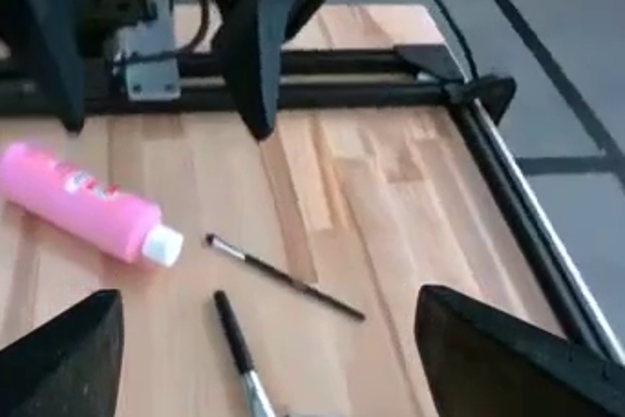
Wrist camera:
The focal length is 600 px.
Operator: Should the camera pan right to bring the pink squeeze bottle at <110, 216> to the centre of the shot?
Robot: no
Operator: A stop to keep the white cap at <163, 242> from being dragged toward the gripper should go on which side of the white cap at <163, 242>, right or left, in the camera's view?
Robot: right
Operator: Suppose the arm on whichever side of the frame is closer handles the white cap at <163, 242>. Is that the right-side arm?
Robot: no
